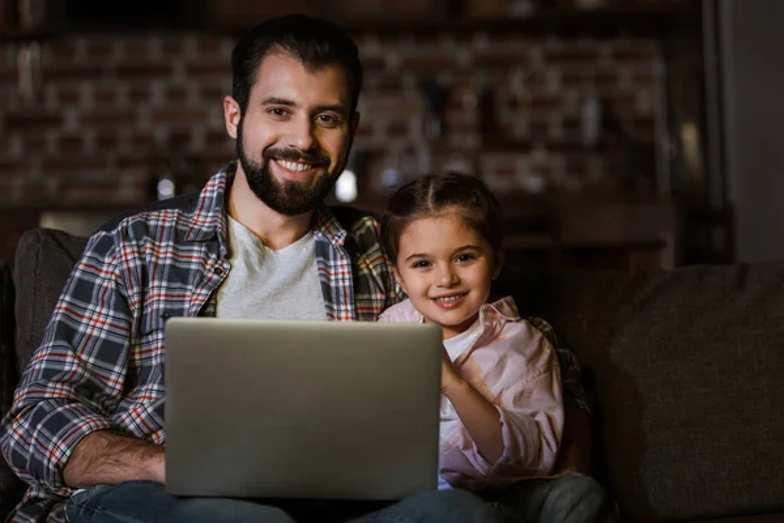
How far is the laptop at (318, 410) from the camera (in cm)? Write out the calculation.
Endpoints: (165, 406), (439, 413)
Real size ≈ 28.7 cm
Size in the image = √((439 − 165)² + (413 − 406)²) = 274 px
Focal length ≈ 1710 px
Depth = focal length × real size / size in the image = 1710 × 28.7 / 274 = 179.1 cm
